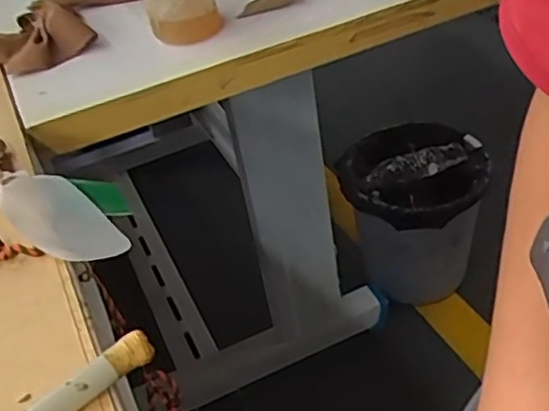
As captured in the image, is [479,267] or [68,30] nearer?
[68,30]

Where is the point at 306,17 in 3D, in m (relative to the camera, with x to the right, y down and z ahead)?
(0.032, -0.188, 0.688)

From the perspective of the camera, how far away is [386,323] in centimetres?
124.7

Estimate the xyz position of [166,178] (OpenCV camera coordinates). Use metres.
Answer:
(-0.238, -0.059, 1.534)

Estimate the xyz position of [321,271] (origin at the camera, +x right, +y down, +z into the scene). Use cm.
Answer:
(8.0, 11.1, 115.6)

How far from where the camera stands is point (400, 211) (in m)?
1.118

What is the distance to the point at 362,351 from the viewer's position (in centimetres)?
123.2

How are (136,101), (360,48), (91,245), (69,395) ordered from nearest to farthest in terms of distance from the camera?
(69,395)
(91,245)
(136,101)
(360,48)

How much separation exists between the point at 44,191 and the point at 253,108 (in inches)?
17.17

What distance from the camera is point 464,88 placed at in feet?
4.039

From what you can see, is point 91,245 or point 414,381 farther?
point 414,381

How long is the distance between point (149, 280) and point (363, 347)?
432 millimetres

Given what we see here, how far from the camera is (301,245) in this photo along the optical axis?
43.93 inches

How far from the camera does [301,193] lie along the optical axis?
1.051 metres

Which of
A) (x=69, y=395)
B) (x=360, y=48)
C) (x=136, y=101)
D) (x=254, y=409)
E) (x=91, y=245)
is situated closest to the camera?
(x=69, y=395)

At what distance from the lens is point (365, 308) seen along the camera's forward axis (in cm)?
120.8

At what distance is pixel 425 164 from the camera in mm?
1196

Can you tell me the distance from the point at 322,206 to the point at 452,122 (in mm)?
350

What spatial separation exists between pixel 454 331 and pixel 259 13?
789mm

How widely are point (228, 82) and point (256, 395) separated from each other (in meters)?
0.707

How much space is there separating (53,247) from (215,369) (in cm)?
76.5

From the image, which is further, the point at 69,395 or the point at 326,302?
the point at 326,302

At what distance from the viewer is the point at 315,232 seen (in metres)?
1.112
